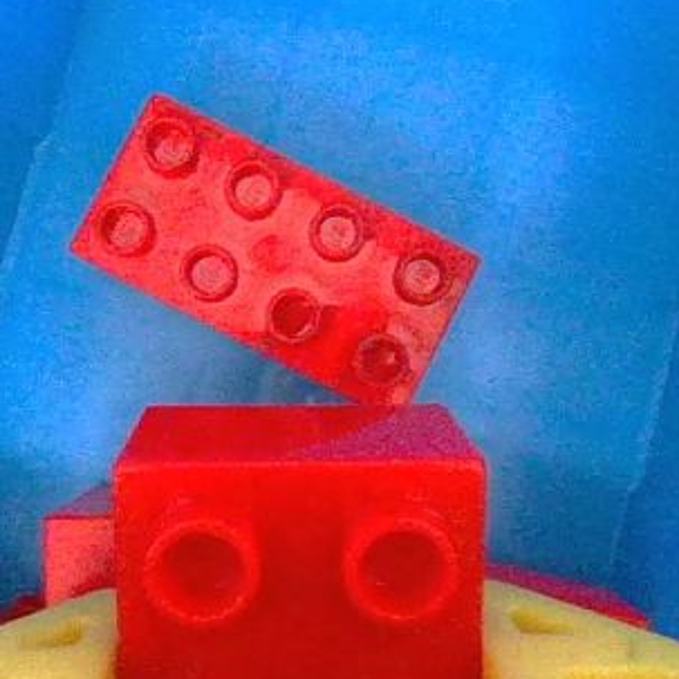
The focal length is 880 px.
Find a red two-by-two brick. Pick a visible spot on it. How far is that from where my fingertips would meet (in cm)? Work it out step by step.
Where the fingertips would meet: pixel (299, 628), depth ≈ 9.3 cm
Red two-by-two brick: pixel (299, 621), depth ≈ 7.5 cm
Forward = object depth - fingertip depth = 7.5 - 9.3 = -1.8 cm
Right of the fingertips ≈ 0.0 cm
Down from the fingertips ≈ -0.8 cm
Distance = sqrt(forward^2 + right^2 + down^2) = sqrt((-1.8)^2 + 0.0^2 + (-0.8)^2) = 2.0 cm
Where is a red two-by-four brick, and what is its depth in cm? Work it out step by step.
Pixel: (276, 278)
Edges: (110, 171), (440, 341)
Size in the image = sqrt((440 - 110)^2 + (341 - 171)^2) = 371 px
True size ≈ 6.2 cm
Distance = focal length * true size / size in the image = 880 * 6.2 / 371 = 14.7 cm
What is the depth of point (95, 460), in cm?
16.6
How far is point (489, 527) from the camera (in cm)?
16.4
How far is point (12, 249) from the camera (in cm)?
16.7
